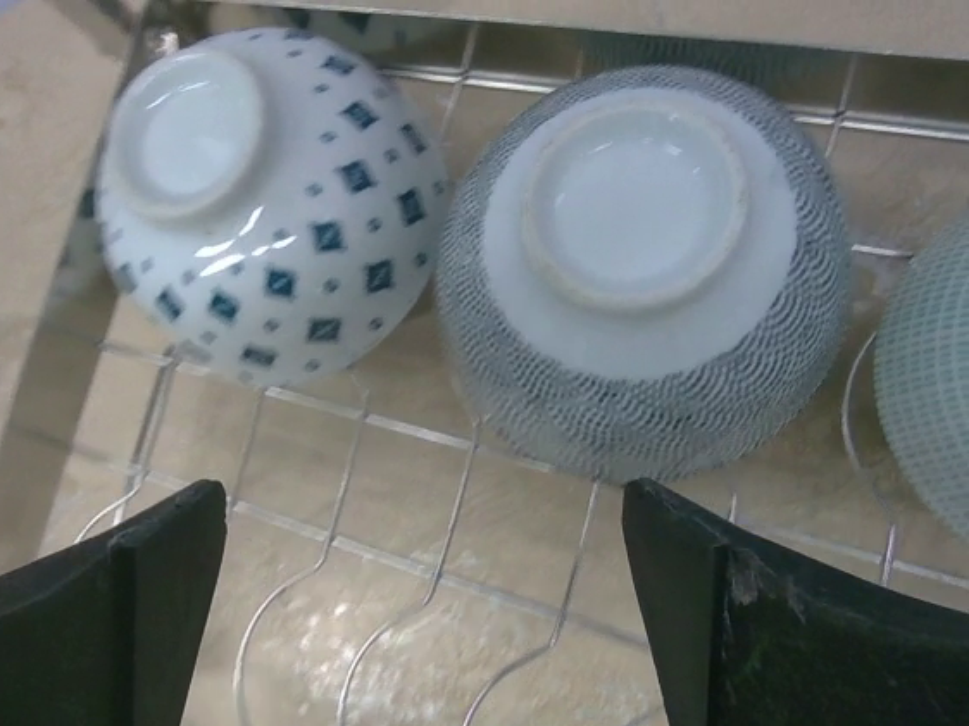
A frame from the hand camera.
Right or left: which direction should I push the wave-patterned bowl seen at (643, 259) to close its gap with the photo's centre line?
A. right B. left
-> B.
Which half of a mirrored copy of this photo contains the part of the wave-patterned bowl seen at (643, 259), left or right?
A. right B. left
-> B.
